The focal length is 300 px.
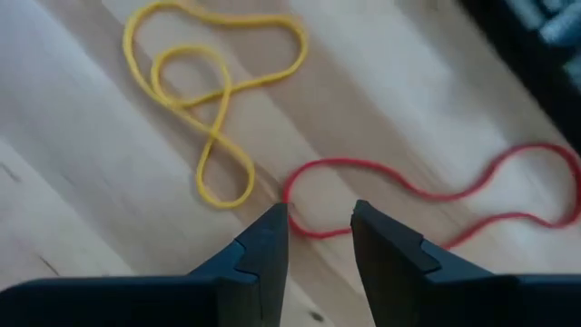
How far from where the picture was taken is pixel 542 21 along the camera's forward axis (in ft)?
0.401

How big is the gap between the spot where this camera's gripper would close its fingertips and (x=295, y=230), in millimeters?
21

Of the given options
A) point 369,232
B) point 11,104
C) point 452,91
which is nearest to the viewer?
point 369,232

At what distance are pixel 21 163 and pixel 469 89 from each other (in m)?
0.190

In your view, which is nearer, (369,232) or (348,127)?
(369,232)

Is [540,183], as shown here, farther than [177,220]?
Yes

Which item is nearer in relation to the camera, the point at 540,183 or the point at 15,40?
the point at 15,40

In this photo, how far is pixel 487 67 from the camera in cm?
13.8

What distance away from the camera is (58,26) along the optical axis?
114 millimetres

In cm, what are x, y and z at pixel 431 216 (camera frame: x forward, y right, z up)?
(13.3, 6.1, -2.4)

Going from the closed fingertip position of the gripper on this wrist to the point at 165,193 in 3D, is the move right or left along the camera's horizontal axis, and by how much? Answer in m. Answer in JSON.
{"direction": "left", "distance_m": 0.063}

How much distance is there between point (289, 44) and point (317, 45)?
12 millimetres

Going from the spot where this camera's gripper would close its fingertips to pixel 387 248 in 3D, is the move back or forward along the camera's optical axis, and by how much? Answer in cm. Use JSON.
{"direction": "back", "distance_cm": 3.7}

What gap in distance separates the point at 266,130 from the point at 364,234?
0.060 meters

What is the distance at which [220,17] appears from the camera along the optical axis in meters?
0.122

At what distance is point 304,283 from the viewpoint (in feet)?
0.408

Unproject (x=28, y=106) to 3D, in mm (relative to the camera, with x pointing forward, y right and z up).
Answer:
(111, -102, 22)

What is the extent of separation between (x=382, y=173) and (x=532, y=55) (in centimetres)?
8.4

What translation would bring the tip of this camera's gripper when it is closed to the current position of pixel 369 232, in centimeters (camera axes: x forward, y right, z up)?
(-2.5, 1.0, -0.1)

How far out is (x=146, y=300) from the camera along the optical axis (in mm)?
35

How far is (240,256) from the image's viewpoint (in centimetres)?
6.5

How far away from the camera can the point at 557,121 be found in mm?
140

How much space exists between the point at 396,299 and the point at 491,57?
0.421 feet

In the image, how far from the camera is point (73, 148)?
0.372 feet

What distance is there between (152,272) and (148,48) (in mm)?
89

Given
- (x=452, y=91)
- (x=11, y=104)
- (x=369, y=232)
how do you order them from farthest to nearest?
(x=452, y=91)
(x=11, y=104)
(x=369, y=232)

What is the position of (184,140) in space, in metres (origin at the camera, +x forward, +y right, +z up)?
(0.119, -0.045, 0.009)
